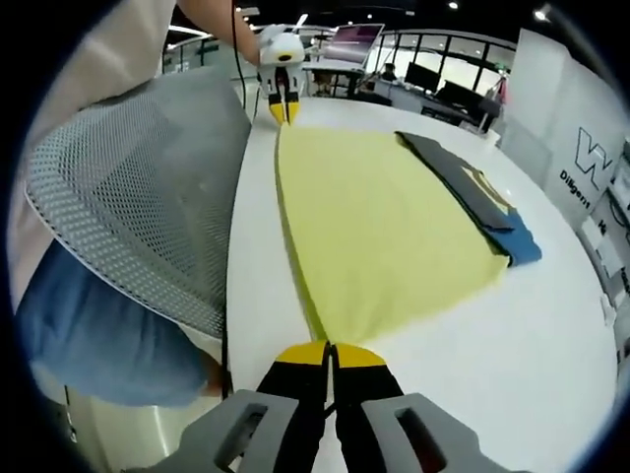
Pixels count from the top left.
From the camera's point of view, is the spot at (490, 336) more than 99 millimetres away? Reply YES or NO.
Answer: YES
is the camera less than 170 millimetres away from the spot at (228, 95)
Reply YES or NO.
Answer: NO
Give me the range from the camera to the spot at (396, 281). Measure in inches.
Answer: About 6.5 inches
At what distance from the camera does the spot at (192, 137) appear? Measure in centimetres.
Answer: About 16.6 centimetres
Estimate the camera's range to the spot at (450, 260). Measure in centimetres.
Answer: About 18.6 centimetres
